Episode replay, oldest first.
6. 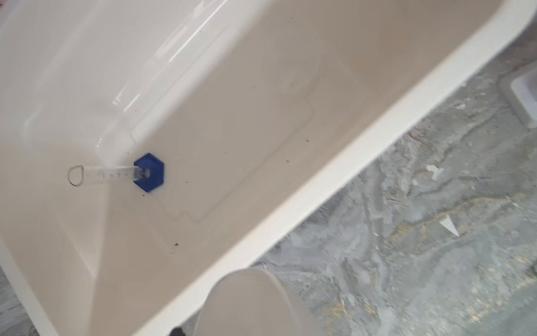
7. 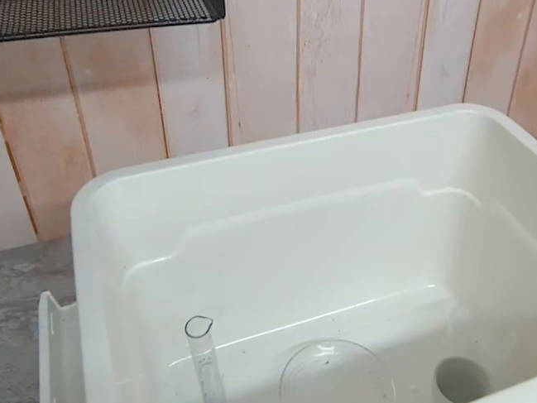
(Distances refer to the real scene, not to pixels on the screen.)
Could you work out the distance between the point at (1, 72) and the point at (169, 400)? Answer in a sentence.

The direct distance between the point at (1, 72) and the point at (169, 400) works out to 0.29 m.

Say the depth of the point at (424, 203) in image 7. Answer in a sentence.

Along the camera's viewing axis, the point at (424, 203) in image 7 is 0.48 m out.

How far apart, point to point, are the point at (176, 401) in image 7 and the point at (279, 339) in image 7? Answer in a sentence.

From the point at (176, 401) in image 7 to the point at (279, 339) in image 7 it is 0.10 m.

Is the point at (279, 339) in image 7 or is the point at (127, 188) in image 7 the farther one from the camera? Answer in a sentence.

Depth comparison of the point at (279, 339) in image 7 and the point at (127, 188) in image 7: the farther is the point at (279, 339) in image 7.

